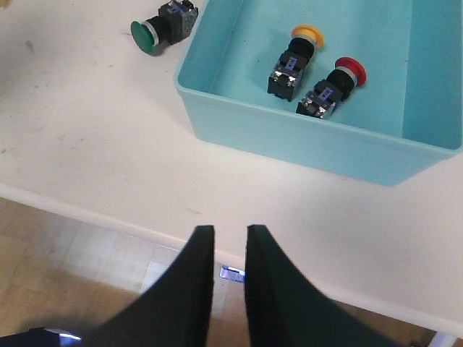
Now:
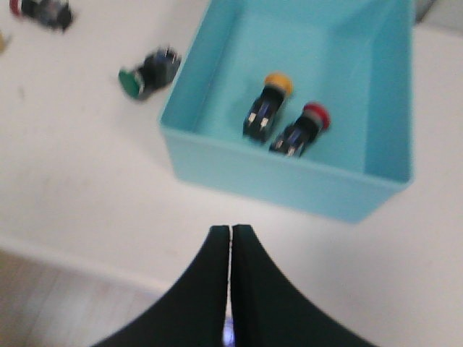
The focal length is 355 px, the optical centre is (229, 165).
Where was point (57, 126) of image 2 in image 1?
[69, 83]
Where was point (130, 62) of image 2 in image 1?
[143, 13]
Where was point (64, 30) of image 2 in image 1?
out of view
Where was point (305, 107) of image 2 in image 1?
[337, 62]
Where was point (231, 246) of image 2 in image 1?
on the gripper
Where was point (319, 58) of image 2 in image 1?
[354, 4]
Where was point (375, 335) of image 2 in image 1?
[405, 308]
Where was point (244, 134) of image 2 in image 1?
[270, 93]
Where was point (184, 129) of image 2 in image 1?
[203, 86]
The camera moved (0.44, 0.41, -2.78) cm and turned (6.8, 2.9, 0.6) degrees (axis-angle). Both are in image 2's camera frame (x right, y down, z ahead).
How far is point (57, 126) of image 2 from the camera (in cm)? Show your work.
In image 1: (69, 83)
Lens distortion: small
With the camera's turn undone = (69, 83) rotated by (-6.8, -2.9, -0.6) degrees = (50, 127)
Shift in x = 50 - 57 = -7 px, too small to triangulate
Depth ≈ 44.4 cm
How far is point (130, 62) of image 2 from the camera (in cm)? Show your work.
In image 1: (143, 13)
Lens distortion: small
With the camera's turn undone = (143, 13) rotated by (-6.8, -2.9, -0.6) degrees = (126, 60)
Shift in x = 126 - 130 = -4 px, too small to triangulate
Depth ≈ 51.1 cm
